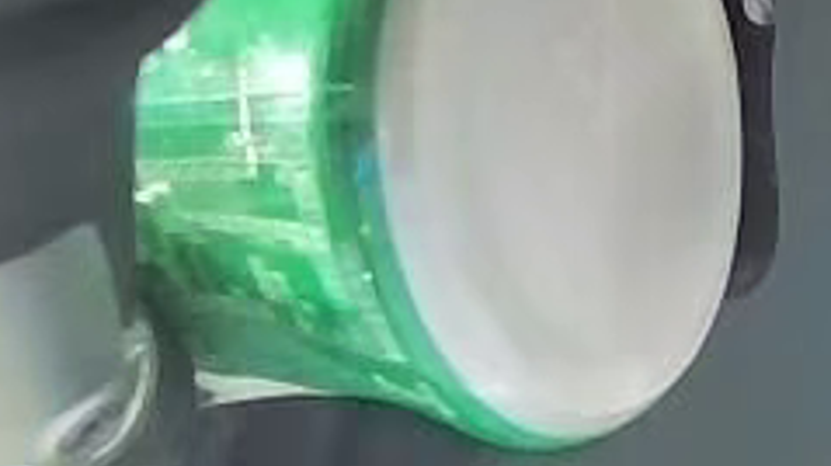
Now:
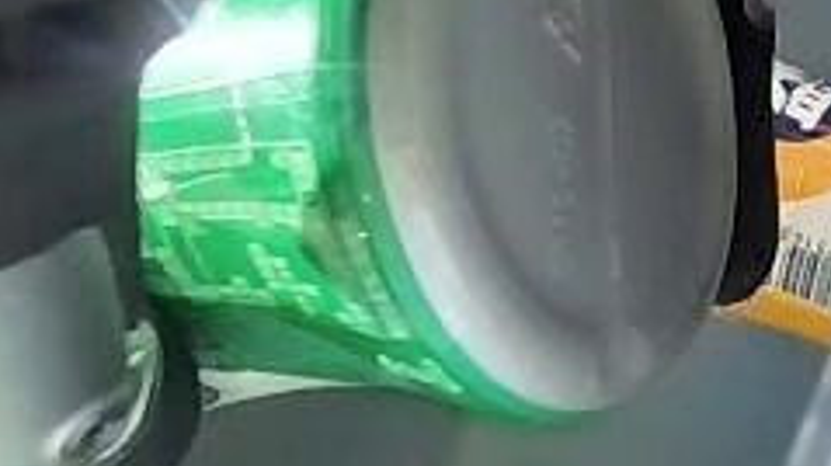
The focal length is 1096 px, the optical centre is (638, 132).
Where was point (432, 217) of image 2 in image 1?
moved
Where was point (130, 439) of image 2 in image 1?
on the gripper
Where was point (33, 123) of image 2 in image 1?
on the gripper
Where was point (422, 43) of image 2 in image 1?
moved
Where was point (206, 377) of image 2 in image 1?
on the gripper
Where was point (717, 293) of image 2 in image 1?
on the gripper
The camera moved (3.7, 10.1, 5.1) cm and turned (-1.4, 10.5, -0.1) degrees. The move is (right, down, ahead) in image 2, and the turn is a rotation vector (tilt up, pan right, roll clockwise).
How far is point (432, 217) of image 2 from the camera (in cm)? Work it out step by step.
Same point in image 1: it moved, so can't triangulate
Estimated depth ≈ 8.6 cm
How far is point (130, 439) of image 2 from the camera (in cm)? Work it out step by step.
Same point in image 1: it moves with the camera, so can't triangulate
Estimated depth ≈ 9.6 cm
